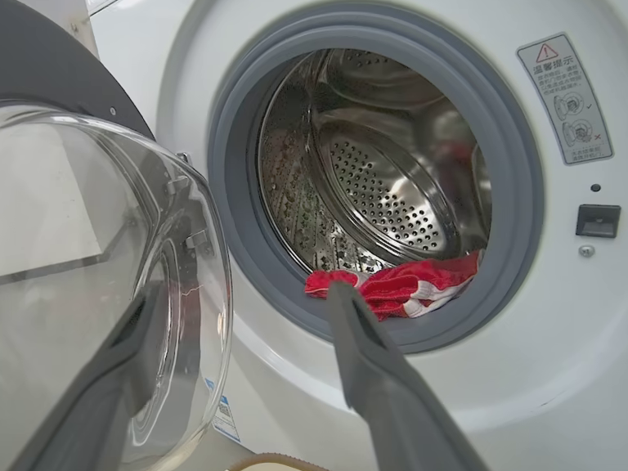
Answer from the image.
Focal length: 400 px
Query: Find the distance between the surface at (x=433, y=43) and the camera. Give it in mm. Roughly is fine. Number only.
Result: 292
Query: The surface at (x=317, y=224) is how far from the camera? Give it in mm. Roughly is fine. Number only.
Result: 700
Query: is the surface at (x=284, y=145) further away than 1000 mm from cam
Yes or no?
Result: no
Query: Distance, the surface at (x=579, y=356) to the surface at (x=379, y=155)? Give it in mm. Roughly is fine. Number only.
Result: 426
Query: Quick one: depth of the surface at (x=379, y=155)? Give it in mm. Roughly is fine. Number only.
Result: 684
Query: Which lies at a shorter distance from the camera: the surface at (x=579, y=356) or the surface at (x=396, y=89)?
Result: surface at (x=579, y=356)
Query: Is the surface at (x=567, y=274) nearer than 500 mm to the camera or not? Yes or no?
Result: yes
